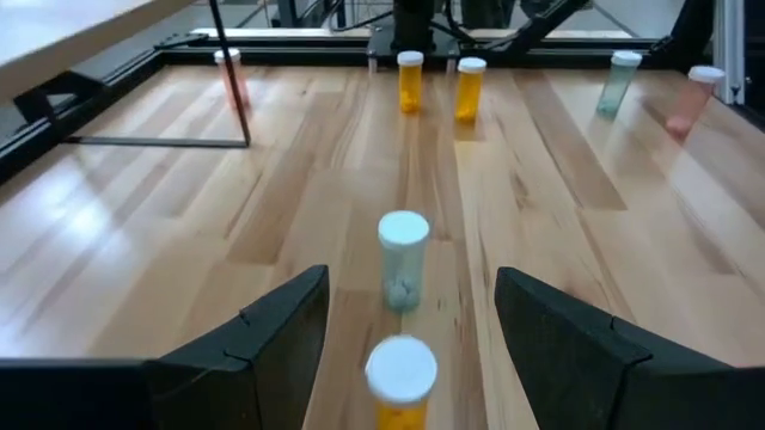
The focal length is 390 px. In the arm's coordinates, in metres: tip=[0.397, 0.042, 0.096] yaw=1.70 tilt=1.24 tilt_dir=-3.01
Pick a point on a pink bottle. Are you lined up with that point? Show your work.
Pink bottle: pixel (705, 75)
Going straight down, the gripper lands at: (417, 370)
Gap right in the image ≈ 0.289 m
Gap up in the image ≈ 0.289 m
Image right, in the arm's axes = (cos(yaw), sin(yaw)) = (cos(1.70), sin(1.70)) = (-0.129, 0.992)
Image up, in the arm's axes = (-sin(yaw), cos(yaw)) = (-0.992, -0.129)
Move = gap right × image right + gap up × image up = 0.289 × (-0.129, 0.992) + 0.289 × (-0.992, -0.129) = (-0.324, 0.249) m
Target = tip + move = (0.397, 0.042) + (-0.324, 0.249) = (0.073, 0.291) m
Distance to move = √((-0.324)² + 0.249²) = 0.409 m
Lined up (within 0.02 m)? 0.409 ≥ 0.02, so no
